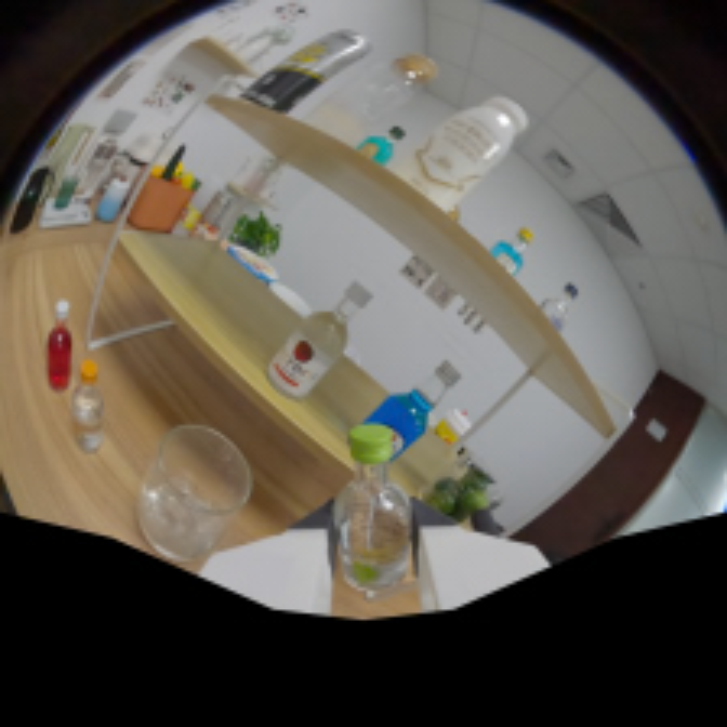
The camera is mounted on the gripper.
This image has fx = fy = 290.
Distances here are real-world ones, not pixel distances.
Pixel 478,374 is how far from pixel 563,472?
About 1.5 m
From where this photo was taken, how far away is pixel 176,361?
About 0.4 m
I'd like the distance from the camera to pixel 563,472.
About 2.1 m
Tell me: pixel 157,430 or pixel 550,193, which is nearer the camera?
Pixel 157,430
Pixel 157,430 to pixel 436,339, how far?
About 1.9 m
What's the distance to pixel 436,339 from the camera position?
About 2.0 m
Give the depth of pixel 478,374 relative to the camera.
About 2.0 m
